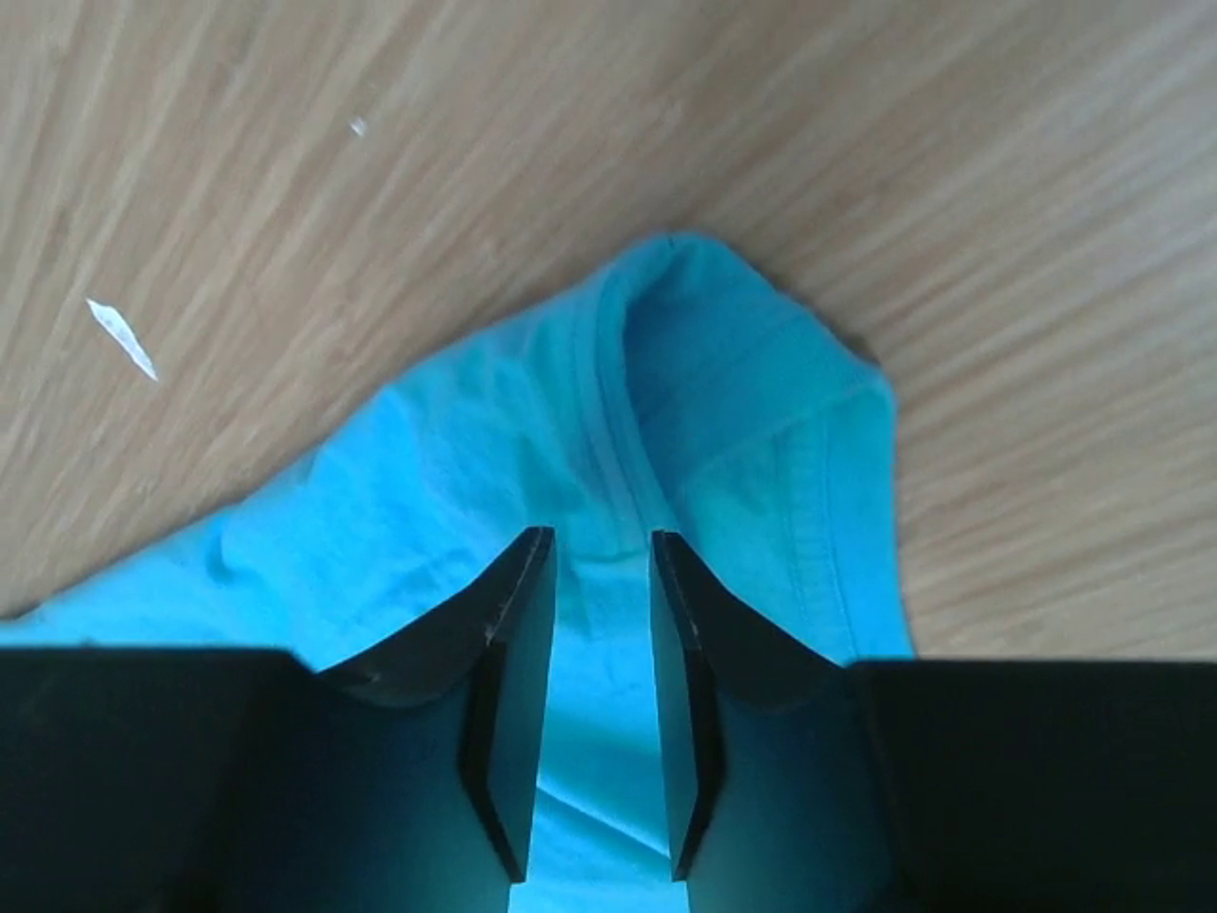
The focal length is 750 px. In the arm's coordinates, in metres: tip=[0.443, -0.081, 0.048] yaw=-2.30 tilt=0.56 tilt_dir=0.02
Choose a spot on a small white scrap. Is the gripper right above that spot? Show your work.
Small white scrap: at (111, 322)
Where the gripper would land: (624, 512)
Error right in the picture ≈ -0.170 m
Error up in the picture ≈ 0.018 m
Picture right, in the arm's axes = (cos(yaw), sin(yaw)) = (cos(-2.30), sin(-2.30)) = (-0.666, -0.746)
Picture up, in the arm's axes = (-sin(yaw), cos(yaw)) = (0.746, -0.666)
Move = error right × picture right + error up × picture up = -0.170 × (-0.666, -0.746) + 0.018 × (0.746, -0.666) = (0.127, 0.115) m
Target = tip + move = (0.443, -0.081) + (0.127, 0.115) = (0.570, 0.034) m
Distance to move = √(0.127² + 0.115²) = 0.171 m
Lined up (within 0.02 m)? 0.171 ≥ 0.02, so no
